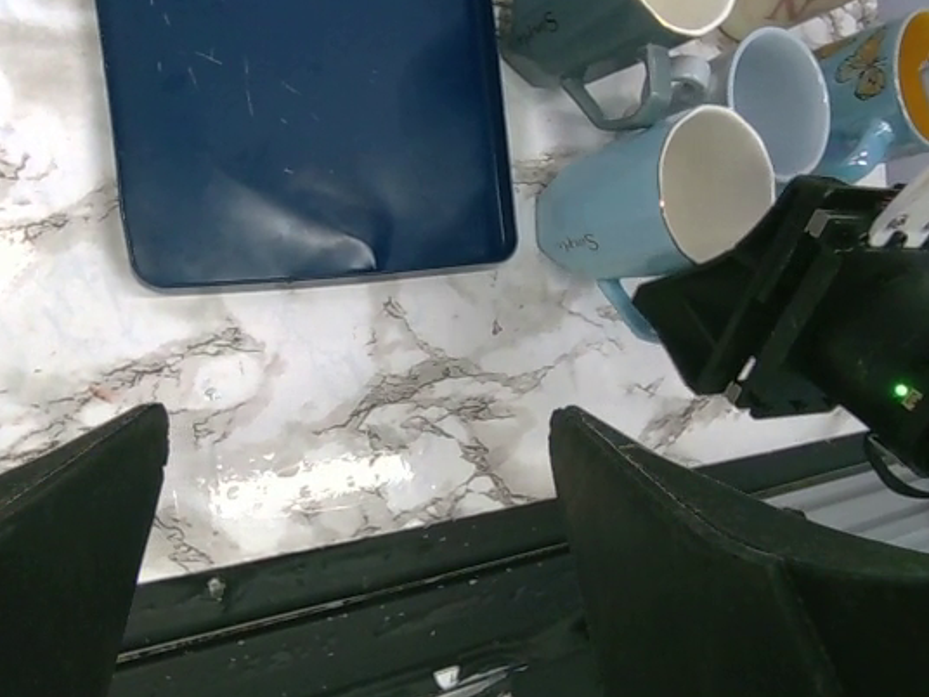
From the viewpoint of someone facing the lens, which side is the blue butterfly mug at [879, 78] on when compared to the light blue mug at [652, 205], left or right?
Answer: left
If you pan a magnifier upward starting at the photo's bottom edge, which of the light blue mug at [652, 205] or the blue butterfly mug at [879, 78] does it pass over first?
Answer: the light blue mug
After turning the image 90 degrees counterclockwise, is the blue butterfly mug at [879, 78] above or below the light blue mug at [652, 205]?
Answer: above
